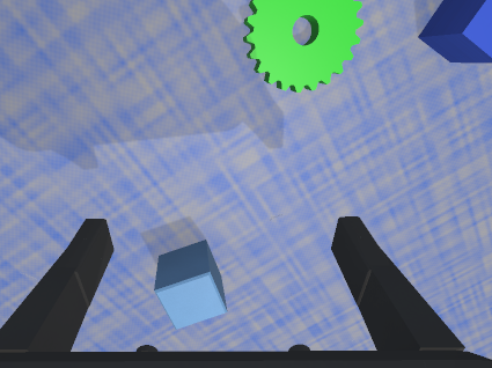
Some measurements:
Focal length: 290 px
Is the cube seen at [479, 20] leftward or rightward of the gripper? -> Right.
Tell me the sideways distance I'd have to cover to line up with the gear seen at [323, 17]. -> 5 cm right.
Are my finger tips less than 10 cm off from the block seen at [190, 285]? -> Yes.
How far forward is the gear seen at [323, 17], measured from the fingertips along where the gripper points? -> 6 cm.
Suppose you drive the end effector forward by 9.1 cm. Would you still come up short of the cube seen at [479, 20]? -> No.
